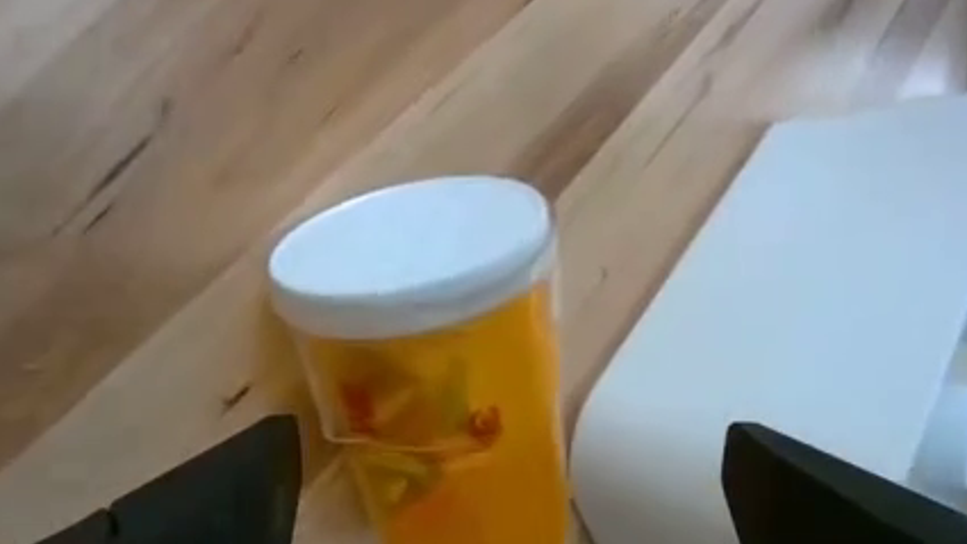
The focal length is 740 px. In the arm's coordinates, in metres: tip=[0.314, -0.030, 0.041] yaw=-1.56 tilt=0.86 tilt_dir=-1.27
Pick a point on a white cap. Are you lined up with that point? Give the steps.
White cap: pixel (428, 249)
Spot straight below the gripper: (488, 451)
Offset right in the image ≈ -0.008 m
Offset up in the image ≈ 0.031 m
Image right, in the arm's axes = (cos(yaw), sin(yaw)) = (cos(-1.56), sin(-1.56)) = (0.011, -1.000)
Image up, in the arm's axes = (-sin(yaw), cos(yaw)) = (1.000, 0.011)
Move = offset right * image right + offset up * image up = -0.008 * (0.011, -1.000) + 0.031 * (1.000, 0.011) = (0.031, 0.008) m
Target = tip + move = (0.314, -0.030) + (0.031, 0.008) = (0.345, -0.022) m
Distance to move = sqrt(0.031^2 + 0.008^2) = 0.032 m
Lined up (within 0.02 m)? 0.032 >= 0.02, so no
